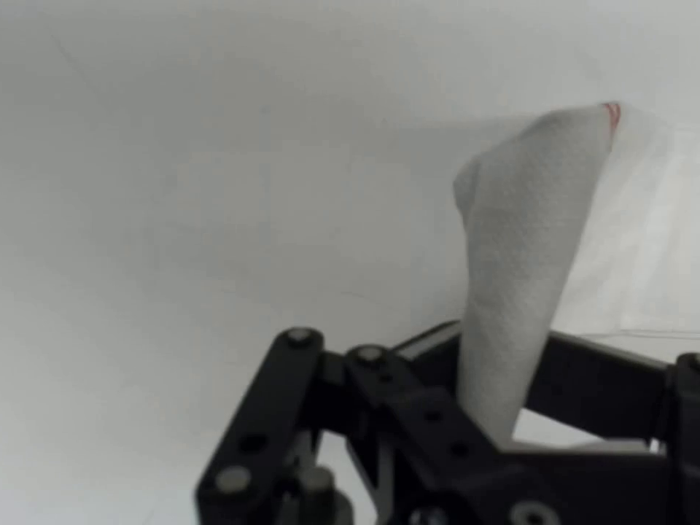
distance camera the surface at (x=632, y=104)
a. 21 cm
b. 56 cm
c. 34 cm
c.
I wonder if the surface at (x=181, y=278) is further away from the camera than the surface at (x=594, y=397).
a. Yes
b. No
a.
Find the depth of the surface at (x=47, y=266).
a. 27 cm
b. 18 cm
a.
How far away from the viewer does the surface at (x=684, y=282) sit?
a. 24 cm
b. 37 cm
b.
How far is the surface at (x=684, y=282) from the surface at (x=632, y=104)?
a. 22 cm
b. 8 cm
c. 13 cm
c.
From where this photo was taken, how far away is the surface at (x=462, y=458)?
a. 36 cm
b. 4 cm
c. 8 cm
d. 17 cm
c.
